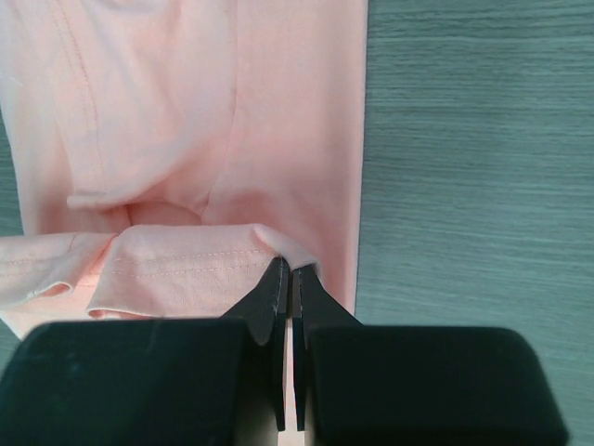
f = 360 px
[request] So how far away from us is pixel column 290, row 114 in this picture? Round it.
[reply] 0.20 m
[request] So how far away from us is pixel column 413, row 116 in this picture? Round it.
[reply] 0.19 m
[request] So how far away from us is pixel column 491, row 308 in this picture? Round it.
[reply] 0.20 m
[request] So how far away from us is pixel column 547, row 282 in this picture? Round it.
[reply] 0.19 m
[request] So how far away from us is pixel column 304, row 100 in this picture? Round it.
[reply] 0.20 m
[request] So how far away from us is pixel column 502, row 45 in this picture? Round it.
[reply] 0.17 m
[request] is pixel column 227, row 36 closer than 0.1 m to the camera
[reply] no
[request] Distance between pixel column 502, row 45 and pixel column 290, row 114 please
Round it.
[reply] 0.11 m
